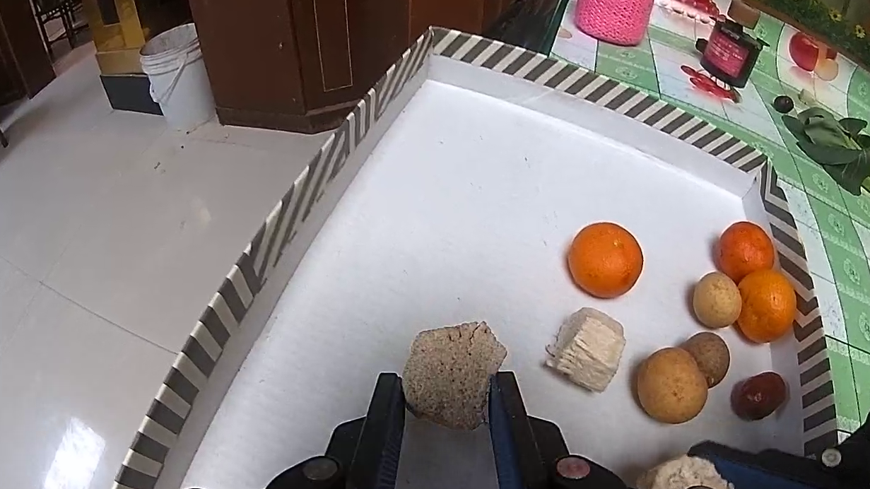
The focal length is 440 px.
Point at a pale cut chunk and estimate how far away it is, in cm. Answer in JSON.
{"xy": [586, 348], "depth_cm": 13.3}
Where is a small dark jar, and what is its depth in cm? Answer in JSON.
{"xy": [729, 54], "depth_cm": 33.0}
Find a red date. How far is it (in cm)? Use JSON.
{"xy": [757, 394], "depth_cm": 13.8}
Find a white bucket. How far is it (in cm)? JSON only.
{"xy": [176, 75], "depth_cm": 128.4}
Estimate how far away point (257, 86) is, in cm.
130.8
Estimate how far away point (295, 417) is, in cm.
12.8
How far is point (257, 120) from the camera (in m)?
1.436
